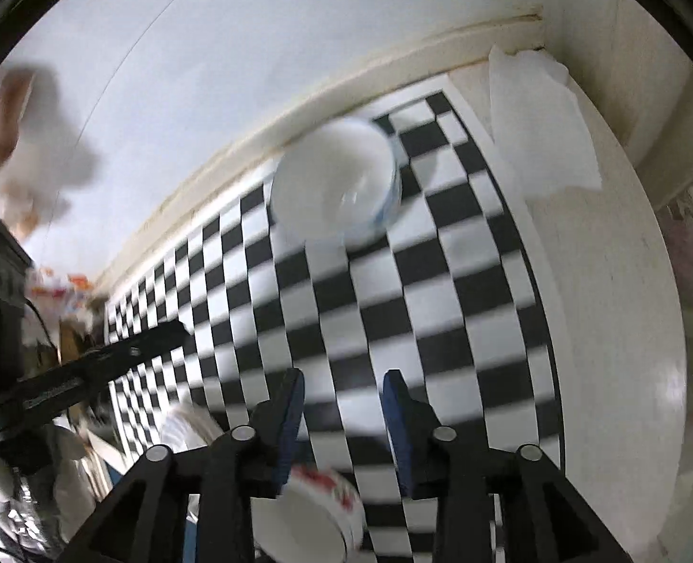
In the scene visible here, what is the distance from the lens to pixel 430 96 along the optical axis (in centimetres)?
26.1

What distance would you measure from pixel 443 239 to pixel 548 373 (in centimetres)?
14.5

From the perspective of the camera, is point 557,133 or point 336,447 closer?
point 557,133

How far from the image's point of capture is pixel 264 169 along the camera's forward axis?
1.170 ft

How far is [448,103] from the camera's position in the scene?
251mm

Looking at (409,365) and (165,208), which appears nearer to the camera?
(409,365)

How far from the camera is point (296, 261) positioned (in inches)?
12.20

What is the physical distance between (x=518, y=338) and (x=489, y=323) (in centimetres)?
2.8

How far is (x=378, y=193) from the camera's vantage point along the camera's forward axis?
27.2cm

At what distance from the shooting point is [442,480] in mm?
58

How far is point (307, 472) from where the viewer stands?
229mm

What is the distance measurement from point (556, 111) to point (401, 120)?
16.0cm

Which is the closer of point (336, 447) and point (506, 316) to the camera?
point (506, 316)

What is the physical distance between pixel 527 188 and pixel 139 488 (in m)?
0.298

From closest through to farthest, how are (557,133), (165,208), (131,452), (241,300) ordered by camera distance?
(557,133)
(241,300)
(165,208)
(131,452)

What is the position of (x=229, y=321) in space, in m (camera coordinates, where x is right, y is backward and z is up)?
(-0.149, -0.349, -0.049)

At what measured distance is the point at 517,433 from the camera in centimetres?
18.8

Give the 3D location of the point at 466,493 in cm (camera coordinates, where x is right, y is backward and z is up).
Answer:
(2.7, -4.8, -4.7)

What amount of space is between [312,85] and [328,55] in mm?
43

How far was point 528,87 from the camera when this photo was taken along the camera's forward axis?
19.0cm

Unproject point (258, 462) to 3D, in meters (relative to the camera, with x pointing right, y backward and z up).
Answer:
(-0.024, -0.065, -0.048)

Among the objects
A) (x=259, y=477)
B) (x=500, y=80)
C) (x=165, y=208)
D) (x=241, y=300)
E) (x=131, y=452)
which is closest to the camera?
(x=259, y=477)

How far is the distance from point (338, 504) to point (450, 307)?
0.637 ft
